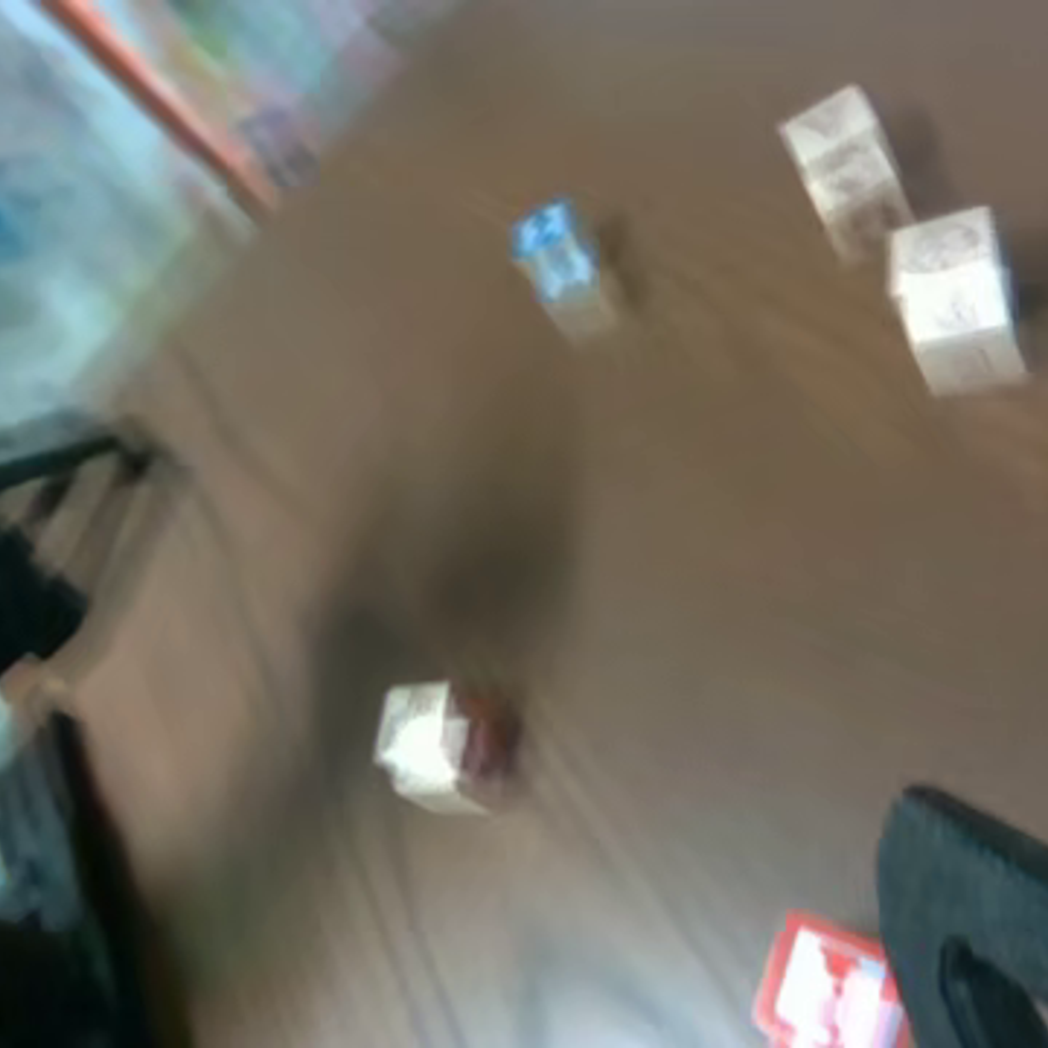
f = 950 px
**Can you tell how far the block @ 953,292 is from the camera?
a: 0.656 metres b: 0.303 metres**
b

